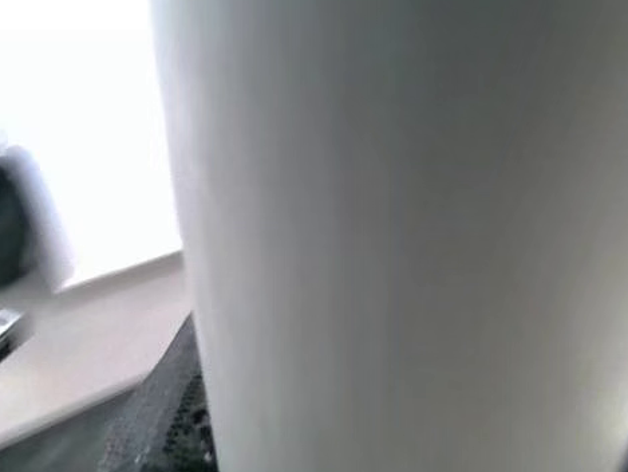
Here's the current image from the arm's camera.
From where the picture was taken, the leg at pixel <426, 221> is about 0.043 m away.
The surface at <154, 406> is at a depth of 0.064 m.
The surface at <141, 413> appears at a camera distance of 0.064 m.
